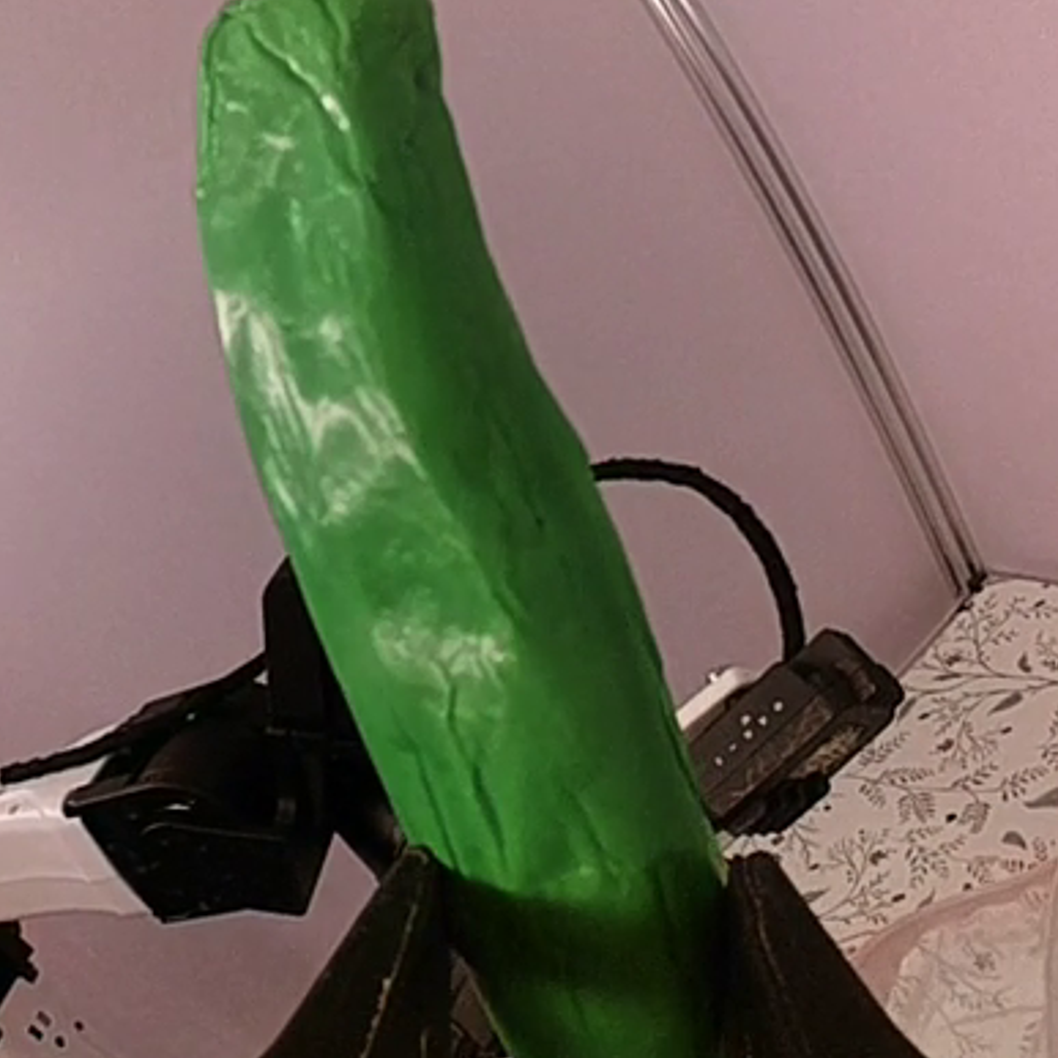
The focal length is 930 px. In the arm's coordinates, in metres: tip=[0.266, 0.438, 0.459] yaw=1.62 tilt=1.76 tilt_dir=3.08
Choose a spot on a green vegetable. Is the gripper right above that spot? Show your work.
Green vegetable: pixel (463, 570)
Going straight down, the gripper lands at: (584, 893)
Offset right in the image ≈ 0.012 m (measured parallel to the ground, though from here the point appears left of the landing spot)
Offset up in the image ≈ -0.003 m
Image right, in the arm's axes = (cos(yaw), sin(yaw)) = (cos(1.62), sin(1.62)) = (-0.049, 0.999)
Image up, in the arm's axes = (-sin(yaw), cos(yaw)) = (-0.999, -0.049)
Move = offset right × image right + offset up × image up = 0.012 × (-0.049, 0.999) + (-0.003) × (-0.999, -0.049) = (0.002, 0.012) m
Target = tip + move = (0.266, 0.438) + (0.002, 0.012) = (0.268, 0.450) m
Distance to move = √(0.002² + 0.012²) = 0.012 m
Lined up (within 0.02 m)? 0.012 < 0.02, so yes
